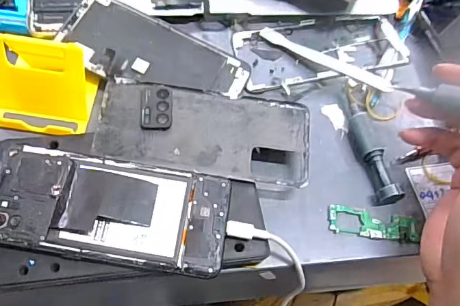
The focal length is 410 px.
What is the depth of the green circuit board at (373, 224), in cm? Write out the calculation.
Edge pixels: (327, 218), (419, 232)
Actual size ≈ 6.7 cm
Size in the image = sqrt((419 - 327)^2 + (232 - 218)^2) = 93 px
Distance = focal length * actual size / size in the image = 410 * 6.7 / 93 = 29.5 cm
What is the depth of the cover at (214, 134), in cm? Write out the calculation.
Edge pixels: (96, 120), (309, 150)
Actual size ≈ 15.9 cm
Size in the image = sqrt((309 - 96)^2 + (150 - 120)^2) = 215 px
Distance = focal length * actual size / size in the image = 410 * 15.9 / 215 = 30.3 cm
